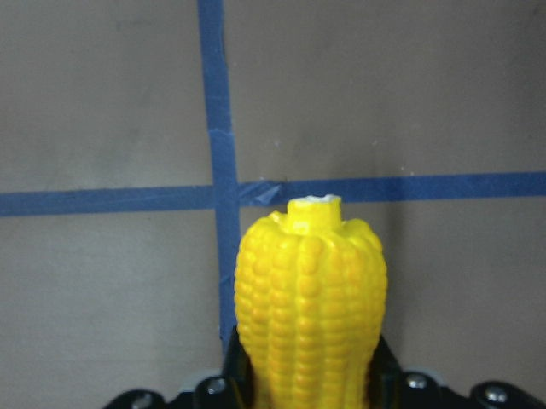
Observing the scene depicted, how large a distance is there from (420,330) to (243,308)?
8.7 centimetres

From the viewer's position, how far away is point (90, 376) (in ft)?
0.58

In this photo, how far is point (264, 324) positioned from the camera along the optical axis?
0.400 feet

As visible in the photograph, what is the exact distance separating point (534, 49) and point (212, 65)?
12.4 cm

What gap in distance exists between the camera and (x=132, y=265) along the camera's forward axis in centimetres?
16.9

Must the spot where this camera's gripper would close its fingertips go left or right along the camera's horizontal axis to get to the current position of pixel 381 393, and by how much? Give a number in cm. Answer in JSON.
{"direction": "right", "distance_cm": 2.1}

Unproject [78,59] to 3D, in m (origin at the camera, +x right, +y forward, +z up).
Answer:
(-0.077, 0.156, 0.058)

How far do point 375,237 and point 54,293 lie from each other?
0.457 ft

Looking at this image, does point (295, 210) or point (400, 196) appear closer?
point (295, 210)

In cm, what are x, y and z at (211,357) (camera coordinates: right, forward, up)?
(-2.8, 17.5, -6.7)

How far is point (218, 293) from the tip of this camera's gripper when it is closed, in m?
0.04

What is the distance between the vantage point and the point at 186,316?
172 mm

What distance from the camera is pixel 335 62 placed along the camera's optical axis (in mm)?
154

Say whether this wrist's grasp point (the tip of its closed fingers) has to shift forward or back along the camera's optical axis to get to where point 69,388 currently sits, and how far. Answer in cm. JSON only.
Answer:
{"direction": "forward", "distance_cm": 1.9}

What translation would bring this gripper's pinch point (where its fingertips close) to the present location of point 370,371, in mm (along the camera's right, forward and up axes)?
(20, -28, 2)

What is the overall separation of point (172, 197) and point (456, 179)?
11.6 centimetres

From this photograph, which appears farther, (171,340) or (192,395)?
(171,340)

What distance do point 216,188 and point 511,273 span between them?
0.422 feet

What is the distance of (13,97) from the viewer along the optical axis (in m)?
0.16

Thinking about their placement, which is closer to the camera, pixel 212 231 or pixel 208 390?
pixel 208 390

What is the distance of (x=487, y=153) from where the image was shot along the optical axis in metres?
0.16

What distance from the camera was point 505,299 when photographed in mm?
168

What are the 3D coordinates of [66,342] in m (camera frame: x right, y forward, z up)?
(-0.092, 0.176, -0.061)

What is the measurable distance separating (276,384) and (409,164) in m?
0.10

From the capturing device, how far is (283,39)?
0.15 meters
